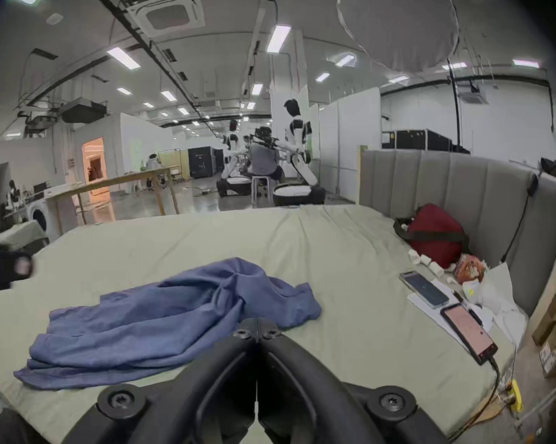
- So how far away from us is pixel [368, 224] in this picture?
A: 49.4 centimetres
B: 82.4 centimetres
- B
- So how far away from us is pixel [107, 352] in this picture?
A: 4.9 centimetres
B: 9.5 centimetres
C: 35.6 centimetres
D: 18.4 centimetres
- D
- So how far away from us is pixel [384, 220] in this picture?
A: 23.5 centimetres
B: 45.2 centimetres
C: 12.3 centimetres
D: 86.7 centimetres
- D
